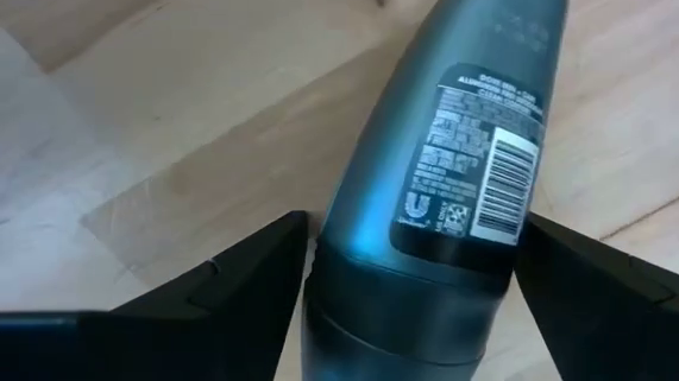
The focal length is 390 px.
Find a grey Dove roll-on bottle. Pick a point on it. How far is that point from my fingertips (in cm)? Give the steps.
Where the fingertips would meet: pixel (416, 231), depth ≈ 10.9 cm
Grey Dove roll-on bottle: pixel (408, 281), depth ≈ 7.8 cm
Forward = object depth − fingertip depth = 7.8 − 10.9 = -3.1 cm
Right of the fingertips ≈ -0.5 cm
Down from the fingertips ≈ 0.5 cm
Total distance = √(forward² + right² + down²) = √((-3.1)² + (-0.5)² + 0.5²) = 3.2 cm
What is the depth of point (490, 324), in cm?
9.0
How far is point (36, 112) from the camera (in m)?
0.086
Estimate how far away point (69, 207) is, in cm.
9.5
